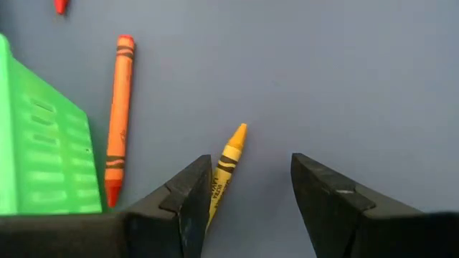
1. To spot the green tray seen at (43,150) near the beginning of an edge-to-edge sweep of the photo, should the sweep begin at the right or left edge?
left
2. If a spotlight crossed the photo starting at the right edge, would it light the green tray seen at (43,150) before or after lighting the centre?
after
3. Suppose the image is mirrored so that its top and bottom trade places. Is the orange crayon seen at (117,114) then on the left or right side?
left
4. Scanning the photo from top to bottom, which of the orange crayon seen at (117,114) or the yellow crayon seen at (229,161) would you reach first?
the orange crayon
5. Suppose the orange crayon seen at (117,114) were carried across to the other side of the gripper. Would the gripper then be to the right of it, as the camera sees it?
no
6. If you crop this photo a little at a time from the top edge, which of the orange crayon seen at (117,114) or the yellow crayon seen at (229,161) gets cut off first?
the orange crayon
